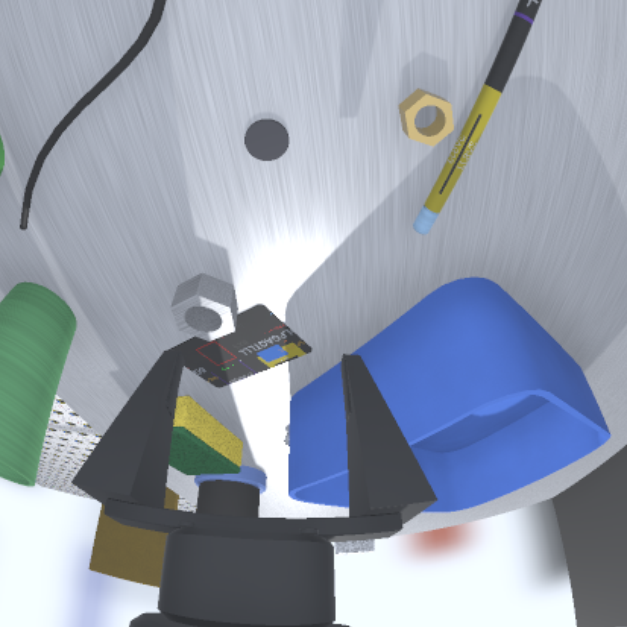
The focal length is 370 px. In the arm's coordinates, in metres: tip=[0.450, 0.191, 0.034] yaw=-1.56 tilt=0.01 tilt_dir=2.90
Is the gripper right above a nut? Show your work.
Nut: at (204, 318)
Going straight down, the gripper lands at: (267, 268)
Gap right in the picture ≈ -0.037 m
Gap up in the picture ≈ -0.031 m
Picture right, in the arm's axes = (cos(yaw), sin(yaw)) = (cos(-1.56), sin(-1.56)) = (0.011, -1.000)
Picture up, in the arm's axes = (-sin(yaw), cos(yaw)) = (1.000, 0.011)
Move = gap right × picture right + gap up × picture up = -0.037 × (0.011, -1.000) + (-0.031) × (1.000, 0.011) = (-0.031, 0.037) m
Goal = tip + move = (0.450, 0.191) + (-0.031, 0.037) = (0.419, 0.228) m
Length of the move = √((-0.031)² + 0.037²) = 0.048 m
Lined up (within 0.02 m)? 0.048 ≥ 0.02, so no
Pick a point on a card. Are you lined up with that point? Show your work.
Card: at (243, 348)
Going straight down, the gripper lands at: (267, 268)
Gap right in the picture ≈ -0.018 m
Gap up in the picture ≈ -0.067 m
Picture right, in the arm's axes = (cos(yaw), sin(yaw)) = (cos(-1.56), sin(-1.56)) = (0.011, -1.000)
Picture up, in the arm's axes = (-sin(yaw), cos(yaw)) = (1.000, 0.011)
Move = gap right × picture right + gap up × picture up = -0.018 × (0.011, -1.000) + (-0.067) × (1.000, 0.011) = (-0.067, 0.017) m
Goal = tip + move = (0.450, 0.191) + (-0.067, 0.017) = (0.383, 0.208) m
Length of the move = √((-0.067)² + 0.017²) = 0.069 m
Lined up (within 0.02 m)? 0.069 ≥ 0.02, so no
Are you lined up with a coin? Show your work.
Coin: at (266, 140)
Going straight down, the gripper lands at: (267, 268)
Gap right in the picture ≈ 0.001 m
Gap up in the picture ≈ 0.070 m
Picture right, in the arm's axes = (cos(yaw), sin(yaw)) = (cos(-1.56), sin(-1.56)) = (0.011, -1.000)
Picture up, in the arm's axes = (-sin(yaw), cos(yaw)) = (1.000, 0.011)
Move = gap right × picture right + gap up × picture up = 0.001 × (0.011, -1.000) + 0.070 × (1.000, 0.011) = (0.070, 0.000) m
Goal = tip + move = (0.450, 0.191) + (0.070, 0.000) = (0.520, 0.191) m
Length of the move = √(0.070² + 0.000²) = 0.070 m
Lined up (within 0.02 m)? 0.070 ≥ 0.02, so no
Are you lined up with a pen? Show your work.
Pen: at (483, 103)
Going straight down, the gripper lands at: (267, 268)
Gap right in the picture ≈ 0.087 m
Gap up in the picture ≈ 0.094 m
Picture right, in the arm's axes = (cos(yaw), sin(yaw)) = (cos(-1.56), sin(-1.56)) = (0.011, -1.000)
Picture up, in the arm's axes = (-sin(yaw), cos(yaw)) = (1.000, 0.011)
Move = gap right × picture right + gap up × picture up = 0.087 × (0.011, -1.000) + 0.094 × (1.000, 0.011) = (0.095, -0.086) m
Goal = tip + move = (0.450, 0.191) + (0.095, -0.086) = (0.545, 0.105) m
Length of the move = √(0.095² + (-0.086)²) = 0.128 m
Lined up (within 0.02 m)? 0.128 ≥ 0.02, so no
